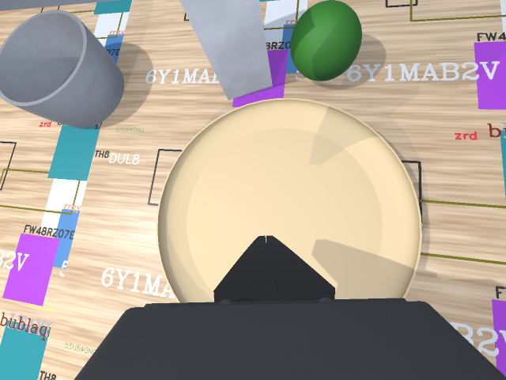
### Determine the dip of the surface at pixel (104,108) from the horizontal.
about 79 deg

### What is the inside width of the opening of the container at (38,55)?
about 9.5 cm

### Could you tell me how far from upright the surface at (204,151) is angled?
about 68 deg

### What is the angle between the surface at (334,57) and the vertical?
about 27 deg

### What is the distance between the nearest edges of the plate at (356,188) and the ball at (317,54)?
about 1.9 cm

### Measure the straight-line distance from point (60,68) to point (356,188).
about 34.9 cm

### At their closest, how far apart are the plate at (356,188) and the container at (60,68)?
about 10.6 cm

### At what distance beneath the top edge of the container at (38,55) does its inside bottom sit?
about 5.4 cm

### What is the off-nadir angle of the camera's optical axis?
about 16 deg

